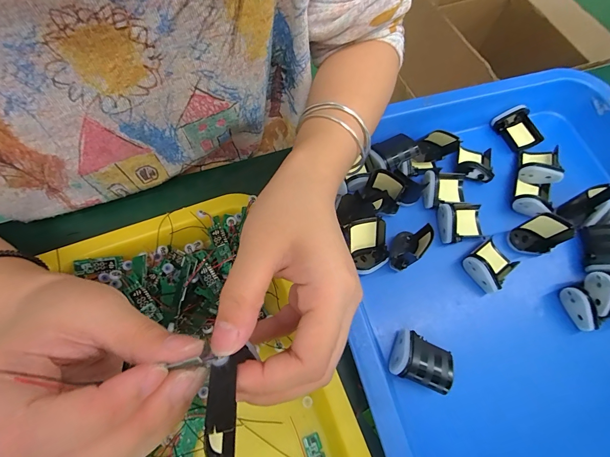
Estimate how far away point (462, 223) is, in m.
0.281
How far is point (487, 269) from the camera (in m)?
0.268
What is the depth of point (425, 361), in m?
0.235
